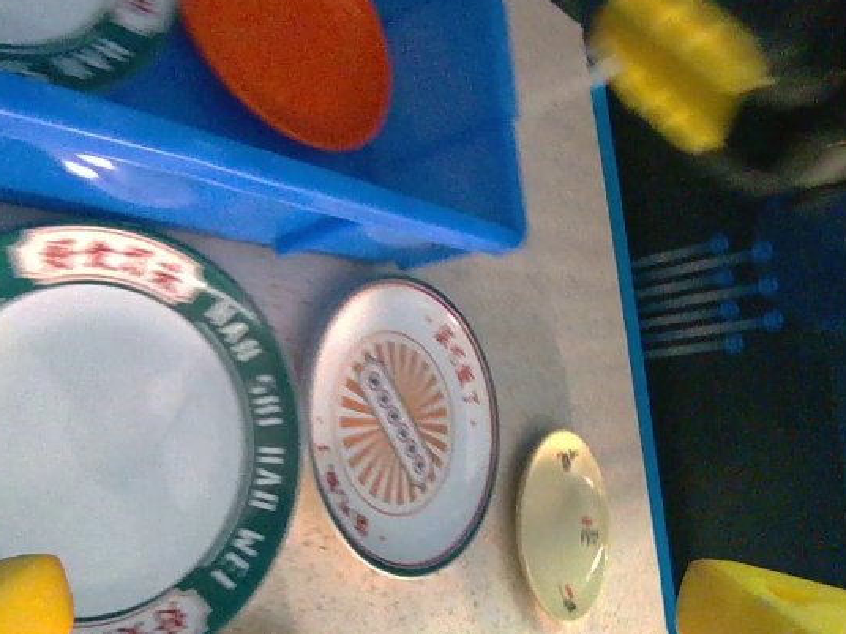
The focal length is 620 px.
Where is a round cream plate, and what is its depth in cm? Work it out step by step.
Pixel: (561, 500)
Opposite edges: (563, 431), (563, 619)
Apparent size = 619 − 431 = 188 px
Real size ≈ 14.8 cm
Distance = focal length × real size / apparent size = 620 × 14.8 / 188 = 48.8 cm
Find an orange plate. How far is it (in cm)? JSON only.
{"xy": [302, 52], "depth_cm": 34.8}
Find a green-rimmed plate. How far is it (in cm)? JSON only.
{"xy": [76, 391], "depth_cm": 24.3}
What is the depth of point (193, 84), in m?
0.299
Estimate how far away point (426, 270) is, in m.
0.429
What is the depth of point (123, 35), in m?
0.253
